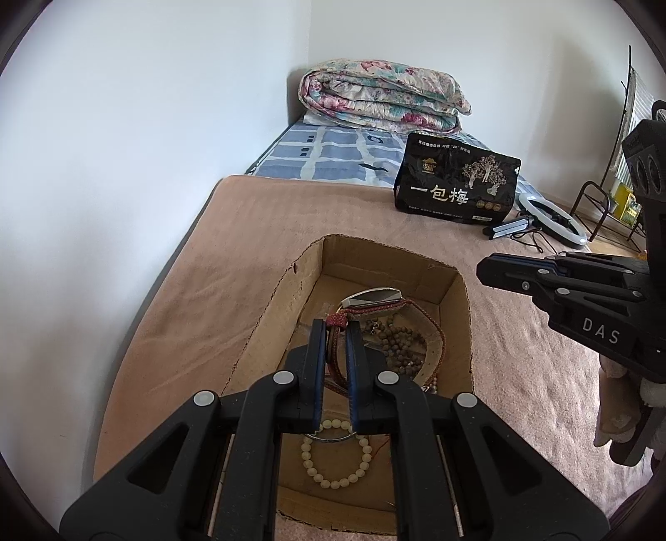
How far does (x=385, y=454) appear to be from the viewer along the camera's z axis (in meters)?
0.167

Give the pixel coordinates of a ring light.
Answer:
[553, 217]

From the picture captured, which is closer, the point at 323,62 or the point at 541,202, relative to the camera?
the point at 541,202

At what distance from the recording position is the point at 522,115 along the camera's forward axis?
1.178m

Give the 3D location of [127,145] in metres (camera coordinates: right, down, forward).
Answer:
(-0.240, -0.135, 0.203)

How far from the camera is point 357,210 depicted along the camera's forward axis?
44.8 centimetres

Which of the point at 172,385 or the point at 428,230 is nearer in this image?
the point at 172,385

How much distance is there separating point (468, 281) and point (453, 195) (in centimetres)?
16.7

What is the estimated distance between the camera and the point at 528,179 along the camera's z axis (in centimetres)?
148.5

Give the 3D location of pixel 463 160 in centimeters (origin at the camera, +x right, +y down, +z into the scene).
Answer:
(22.7, -17.6, 38.2)

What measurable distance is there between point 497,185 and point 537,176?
5.700 feet

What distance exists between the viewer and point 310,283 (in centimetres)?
28.8

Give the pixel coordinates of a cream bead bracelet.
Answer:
[337, 453]

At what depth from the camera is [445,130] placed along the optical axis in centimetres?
95.7

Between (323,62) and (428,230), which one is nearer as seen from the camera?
(428,230)

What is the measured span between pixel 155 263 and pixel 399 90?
3.402 ft

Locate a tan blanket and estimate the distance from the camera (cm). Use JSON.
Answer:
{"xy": [267, 232], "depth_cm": 38.0}

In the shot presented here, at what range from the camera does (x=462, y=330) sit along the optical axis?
0.213 metres

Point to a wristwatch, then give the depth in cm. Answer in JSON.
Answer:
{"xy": [372, 300], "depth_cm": 12.0}

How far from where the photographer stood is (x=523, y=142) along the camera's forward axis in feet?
4.292

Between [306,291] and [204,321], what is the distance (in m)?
0.122

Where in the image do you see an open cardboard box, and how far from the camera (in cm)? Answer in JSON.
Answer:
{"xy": [453, 291], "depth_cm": 25.9}

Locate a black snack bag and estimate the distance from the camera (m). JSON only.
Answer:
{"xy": [456, 184], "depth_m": 0.406}
